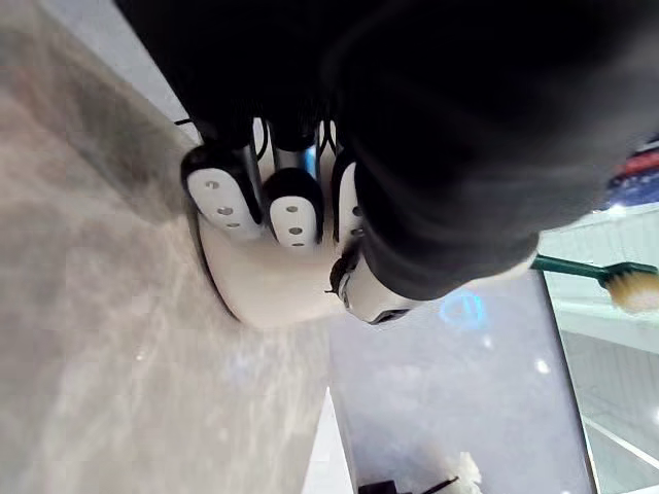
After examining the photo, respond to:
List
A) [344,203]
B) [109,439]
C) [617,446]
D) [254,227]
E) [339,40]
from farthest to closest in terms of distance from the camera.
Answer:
[617,446]
[254,227]
[344,203]
[109,439]
[339,40]

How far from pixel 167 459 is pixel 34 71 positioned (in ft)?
0.333

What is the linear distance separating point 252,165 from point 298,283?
2.12 inches

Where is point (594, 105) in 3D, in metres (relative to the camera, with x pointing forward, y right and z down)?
(0.036, 0.031, -0.018)

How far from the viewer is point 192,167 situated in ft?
0.304

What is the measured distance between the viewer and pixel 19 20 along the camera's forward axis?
0.067m

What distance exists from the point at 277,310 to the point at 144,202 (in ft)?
0.224

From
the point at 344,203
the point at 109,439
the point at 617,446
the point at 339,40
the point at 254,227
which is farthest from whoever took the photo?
the point at 617,446

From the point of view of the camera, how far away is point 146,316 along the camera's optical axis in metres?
0.088

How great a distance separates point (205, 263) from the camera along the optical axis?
13.0cm

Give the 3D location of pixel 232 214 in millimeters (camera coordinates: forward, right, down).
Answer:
(117, -39, -17)

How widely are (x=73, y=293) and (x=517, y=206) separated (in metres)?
0.089

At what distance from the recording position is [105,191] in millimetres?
83

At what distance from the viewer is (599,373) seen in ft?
1.254

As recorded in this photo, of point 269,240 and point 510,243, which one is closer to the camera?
point 510,243

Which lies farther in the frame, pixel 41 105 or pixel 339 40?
pixel 41 105

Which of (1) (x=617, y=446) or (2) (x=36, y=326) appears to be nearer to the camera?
(2) (x=36, y=326)

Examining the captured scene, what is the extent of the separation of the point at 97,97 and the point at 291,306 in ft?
0.324

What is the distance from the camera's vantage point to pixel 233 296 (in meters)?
0.133

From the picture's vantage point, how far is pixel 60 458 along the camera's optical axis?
57 millimetres

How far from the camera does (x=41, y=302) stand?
0.060m

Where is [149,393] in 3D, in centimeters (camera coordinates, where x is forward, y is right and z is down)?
(8.3, -5.0, 3.6)

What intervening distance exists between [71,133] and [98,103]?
0.057 feet
